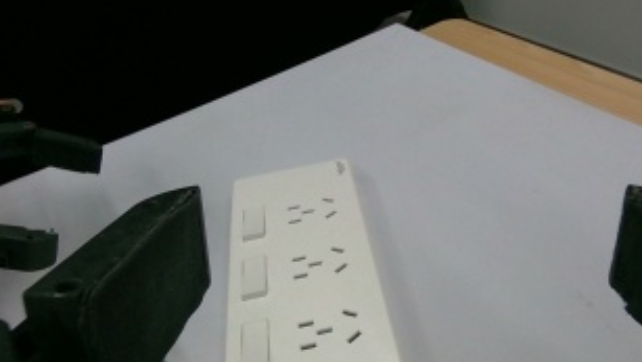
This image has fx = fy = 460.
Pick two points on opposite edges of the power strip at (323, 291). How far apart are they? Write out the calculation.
True span ~ 8.6 cm
Edge pixels: (228, 291), (381, 291)
Apparent span = 381 - 228 = 153 px
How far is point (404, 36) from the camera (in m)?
0.540
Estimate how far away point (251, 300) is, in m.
0.250
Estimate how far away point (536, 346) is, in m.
0.238
